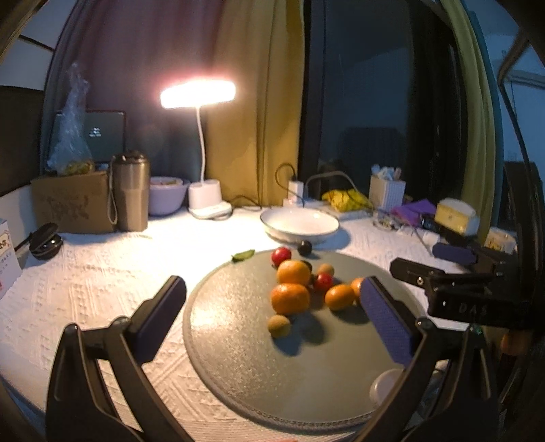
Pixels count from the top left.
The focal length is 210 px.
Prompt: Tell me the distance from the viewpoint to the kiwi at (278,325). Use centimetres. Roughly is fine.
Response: 19 centimetres

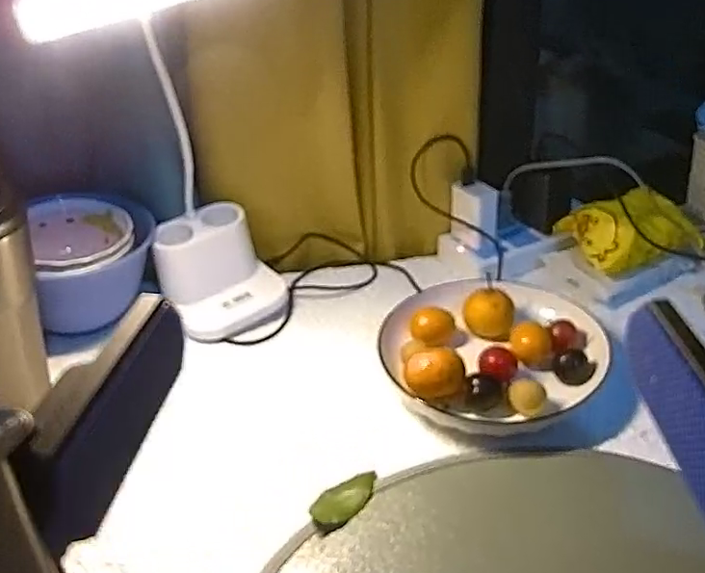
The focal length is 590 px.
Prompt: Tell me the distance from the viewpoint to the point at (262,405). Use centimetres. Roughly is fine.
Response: 43 centimetres

